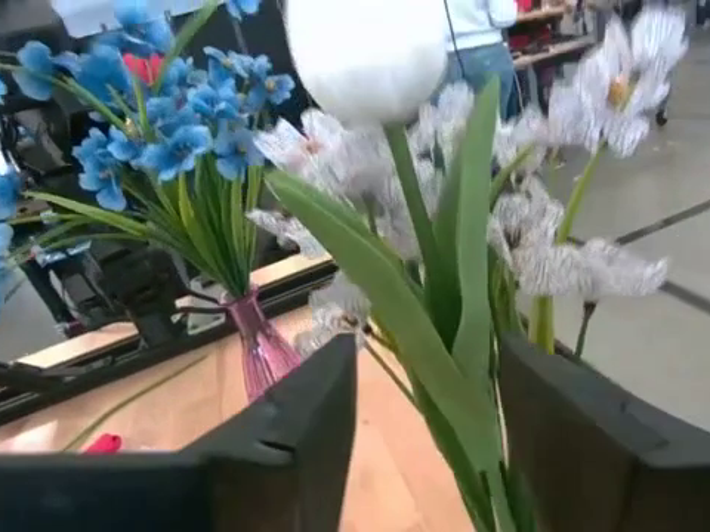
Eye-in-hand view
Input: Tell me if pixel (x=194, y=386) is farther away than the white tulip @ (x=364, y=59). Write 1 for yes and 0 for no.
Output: 1
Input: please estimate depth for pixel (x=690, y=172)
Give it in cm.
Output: 256.7
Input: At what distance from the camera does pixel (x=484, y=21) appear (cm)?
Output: 218.3
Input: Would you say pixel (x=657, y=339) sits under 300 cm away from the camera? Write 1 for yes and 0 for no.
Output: 1
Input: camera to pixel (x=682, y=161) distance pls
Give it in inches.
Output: 107.4
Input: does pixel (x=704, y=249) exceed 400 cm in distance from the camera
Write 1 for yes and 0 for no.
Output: 0
